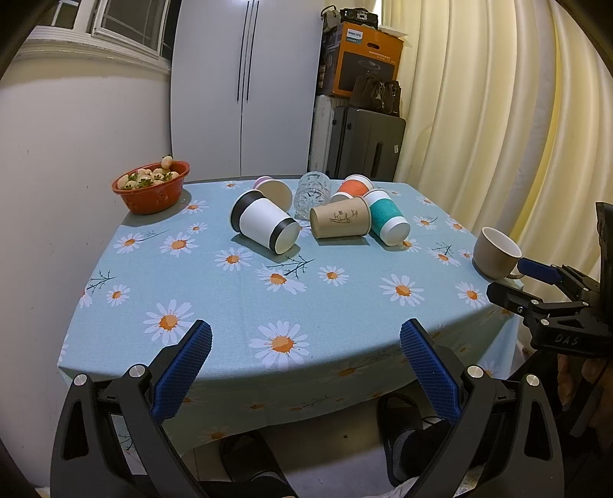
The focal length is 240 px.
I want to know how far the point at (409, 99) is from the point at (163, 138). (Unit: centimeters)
I'd say 159.9 cm.
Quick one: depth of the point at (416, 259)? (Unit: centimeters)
Around 38.1 cm.
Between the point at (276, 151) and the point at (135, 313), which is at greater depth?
The point at (276, 151) is farther.
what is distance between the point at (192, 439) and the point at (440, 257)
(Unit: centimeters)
I'd say 55.7 cm.
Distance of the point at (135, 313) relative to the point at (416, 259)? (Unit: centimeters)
About 43.3 cm apart.
